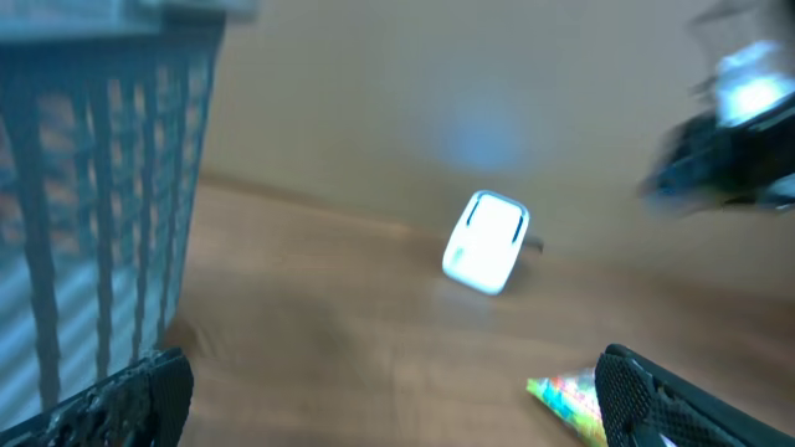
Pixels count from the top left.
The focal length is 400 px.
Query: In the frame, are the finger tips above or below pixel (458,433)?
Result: above
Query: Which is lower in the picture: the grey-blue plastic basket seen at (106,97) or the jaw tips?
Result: the jaw tips
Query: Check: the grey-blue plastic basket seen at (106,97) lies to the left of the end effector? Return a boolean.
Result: true
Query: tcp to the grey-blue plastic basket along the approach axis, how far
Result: 8.3 cm
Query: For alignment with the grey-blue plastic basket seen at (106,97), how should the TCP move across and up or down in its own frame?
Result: left by 10.8 cm, up by 4.9 cm
